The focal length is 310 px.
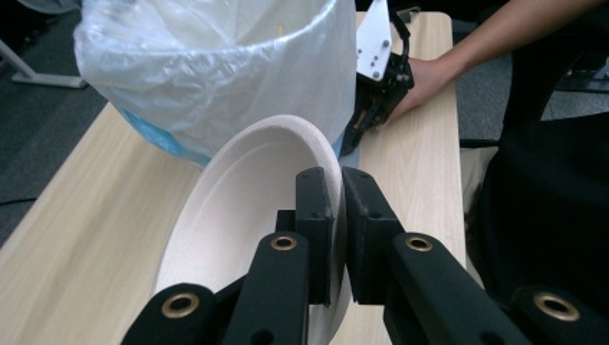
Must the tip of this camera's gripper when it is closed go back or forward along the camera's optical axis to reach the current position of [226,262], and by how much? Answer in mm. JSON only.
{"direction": "forward", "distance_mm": 89}

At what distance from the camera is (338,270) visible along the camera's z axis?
89 mm

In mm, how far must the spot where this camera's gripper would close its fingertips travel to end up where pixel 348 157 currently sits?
322

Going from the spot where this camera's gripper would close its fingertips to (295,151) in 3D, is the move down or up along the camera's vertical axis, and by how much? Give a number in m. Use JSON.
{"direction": "up", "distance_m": 0.020}

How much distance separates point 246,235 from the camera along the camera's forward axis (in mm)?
207

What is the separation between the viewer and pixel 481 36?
0.43 metres

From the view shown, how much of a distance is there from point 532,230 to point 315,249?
1.432 feet

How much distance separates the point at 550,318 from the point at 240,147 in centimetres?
17.7

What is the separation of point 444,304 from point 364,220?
2.9 cm

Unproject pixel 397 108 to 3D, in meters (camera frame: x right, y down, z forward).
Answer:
(0.122, -0.085, 0.412)

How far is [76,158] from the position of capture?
0.51m

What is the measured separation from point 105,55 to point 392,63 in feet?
0.90

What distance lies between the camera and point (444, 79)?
0.43 m

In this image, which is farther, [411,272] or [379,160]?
[379,160]

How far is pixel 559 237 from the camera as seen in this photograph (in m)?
0.37

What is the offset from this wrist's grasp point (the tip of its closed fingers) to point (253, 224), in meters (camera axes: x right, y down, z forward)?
(-0.043, 0.027, 0.093)

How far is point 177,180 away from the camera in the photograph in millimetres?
457

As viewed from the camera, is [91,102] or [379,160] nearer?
[379,160]

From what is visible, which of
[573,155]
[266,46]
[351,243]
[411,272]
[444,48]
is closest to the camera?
[411,272]

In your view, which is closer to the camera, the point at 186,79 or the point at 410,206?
the point at 186,79

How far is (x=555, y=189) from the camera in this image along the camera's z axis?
1.288 ft

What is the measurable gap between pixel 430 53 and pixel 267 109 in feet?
1.38

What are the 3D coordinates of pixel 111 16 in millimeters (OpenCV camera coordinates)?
(-162, -131, 260)

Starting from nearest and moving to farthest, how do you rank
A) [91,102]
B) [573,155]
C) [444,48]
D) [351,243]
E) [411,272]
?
[411,272] < [351,243] < [573,155] < [444,48] < [91,102]

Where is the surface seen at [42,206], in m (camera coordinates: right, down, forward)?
(-0.392, 0.050, 0.463)

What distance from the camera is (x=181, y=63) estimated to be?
0.21 m

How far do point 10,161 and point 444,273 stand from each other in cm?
197.9
